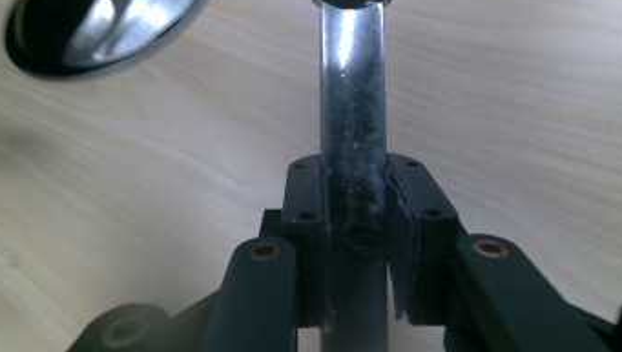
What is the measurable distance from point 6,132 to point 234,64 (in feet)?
0.437

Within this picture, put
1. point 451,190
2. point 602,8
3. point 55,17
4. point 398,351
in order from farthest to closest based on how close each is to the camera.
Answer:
point 55,17 > point 602,8 > point 451,190 > point 398,351

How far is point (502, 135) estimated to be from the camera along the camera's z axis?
0.165 m

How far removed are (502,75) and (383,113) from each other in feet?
0.364

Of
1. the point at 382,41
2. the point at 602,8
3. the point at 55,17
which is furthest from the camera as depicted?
the point at 55,17

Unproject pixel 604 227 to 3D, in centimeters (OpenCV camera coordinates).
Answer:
(10.6, 1.9, 14.2)

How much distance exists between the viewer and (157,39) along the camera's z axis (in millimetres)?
226

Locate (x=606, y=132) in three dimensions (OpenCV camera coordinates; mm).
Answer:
(119, -18, 157)

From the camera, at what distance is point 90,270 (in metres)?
0.173

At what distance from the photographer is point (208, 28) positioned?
22.7cm

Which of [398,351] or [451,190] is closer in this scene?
[398,351]

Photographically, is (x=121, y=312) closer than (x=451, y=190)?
Yes

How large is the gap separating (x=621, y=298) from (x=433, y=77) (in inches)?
4.40

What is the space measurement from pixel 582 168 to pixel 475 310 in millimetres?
122

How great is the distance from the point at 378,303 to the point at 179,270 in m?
0.100

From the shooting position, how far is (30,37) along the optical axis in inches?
9.68

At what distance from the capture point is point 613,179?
14.8 centimetres

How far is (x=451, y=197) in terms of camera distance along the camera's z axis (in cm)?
15.7

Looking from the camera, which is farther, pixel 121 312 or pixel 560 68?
pixel 560 68

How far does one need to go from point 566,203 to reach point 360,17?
112 mm

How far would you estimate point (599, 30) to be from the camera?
178 millimetres

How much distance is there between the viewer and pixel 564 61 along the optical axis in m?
0.175

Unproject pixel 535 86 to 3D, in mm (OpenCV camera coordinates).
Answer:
(99, -39, 172)
